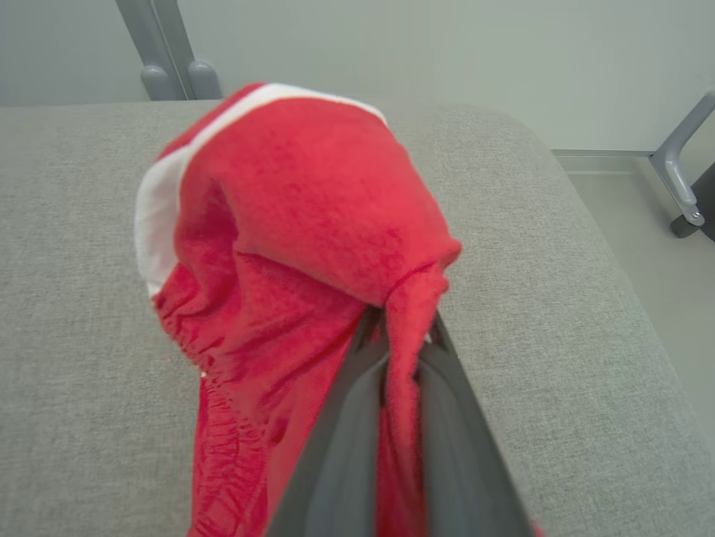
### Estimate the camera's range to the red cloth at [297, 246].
3.5 in.

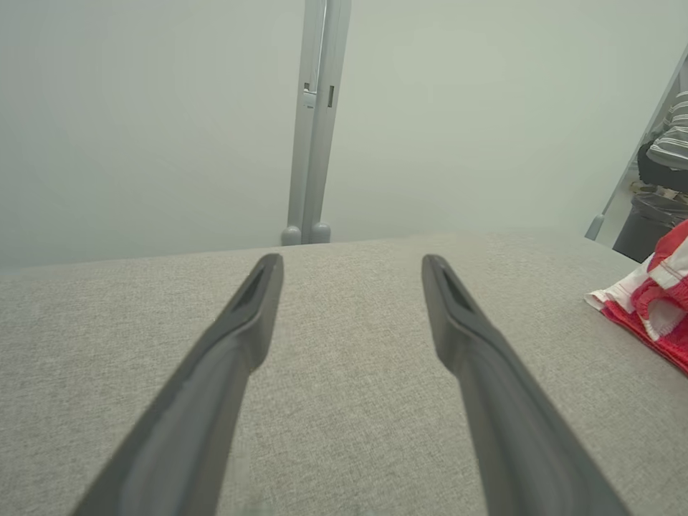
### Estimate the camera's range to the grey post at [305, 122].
23.4 in.

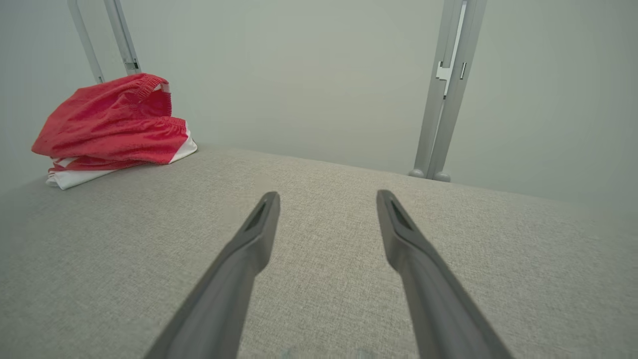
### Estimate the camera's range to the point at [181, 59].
30.3 in.

